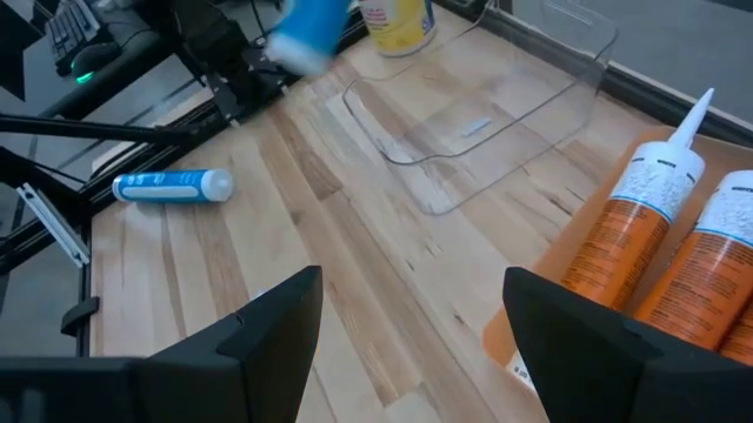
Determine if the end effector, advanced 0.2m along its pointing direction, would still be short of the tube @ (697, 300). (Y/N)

N

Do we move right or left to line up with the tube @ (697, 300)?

right

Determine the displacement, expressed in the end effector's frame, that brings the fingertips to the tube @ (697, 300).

0.155m to the right, 0.055m down and 0.073m forward

